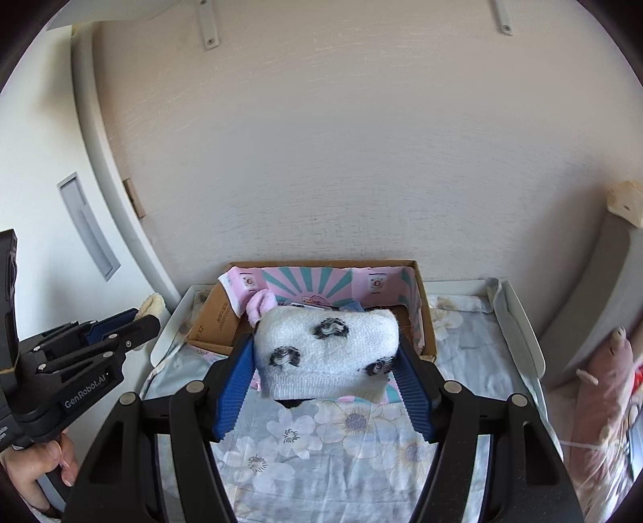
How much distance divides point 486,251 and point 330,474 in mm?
409

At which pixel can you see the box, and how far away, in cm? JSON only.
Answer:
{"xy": [427, 322], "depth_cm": 27.2}

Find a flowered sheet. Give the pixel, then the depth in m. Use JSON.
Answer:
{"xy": [322, 435], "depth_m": 0.283}

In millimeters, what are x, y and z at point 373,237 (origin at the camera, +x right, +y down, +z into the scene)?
(80, -57, 371)

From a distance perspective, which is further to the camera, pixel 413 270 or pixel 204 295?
pixel 204 295

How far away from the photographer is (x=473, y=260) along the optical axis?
1.199 ft

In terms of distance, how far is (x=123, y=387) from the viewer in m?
0.323

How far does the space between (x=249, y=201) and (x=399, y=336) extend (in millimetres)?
320

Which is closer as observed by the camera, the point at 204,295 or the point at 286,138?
the point at 286,138

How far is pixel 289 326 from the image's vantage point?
106 millimetres

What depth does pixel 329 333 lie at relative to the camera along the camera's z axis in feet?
0.337

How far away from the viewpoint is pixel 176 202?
369 mm

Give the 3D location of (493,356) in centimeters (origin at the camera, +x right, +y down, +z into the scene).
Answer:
(27.5, 13.1, 31.2)

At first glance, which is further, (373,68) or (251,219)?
(251,219)

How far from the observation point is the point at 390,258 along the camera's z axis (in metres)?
0.392

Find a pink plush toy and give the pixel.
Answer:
[603,382]

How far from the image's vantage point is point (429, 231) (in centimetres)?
34.9

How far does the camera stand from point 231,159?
0.313 m

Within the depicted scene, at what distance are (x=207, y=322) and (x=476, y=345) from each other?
0.434m

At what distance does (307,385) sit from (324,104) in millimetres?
296
